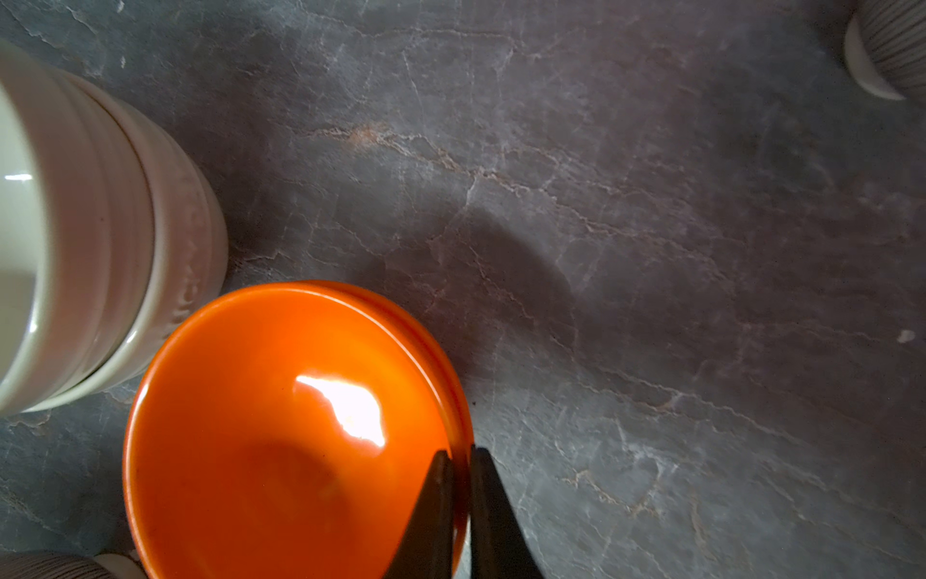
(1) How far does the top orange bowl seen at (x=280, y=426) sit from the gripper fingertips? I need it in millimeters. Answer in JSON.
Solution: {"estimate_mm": 70}
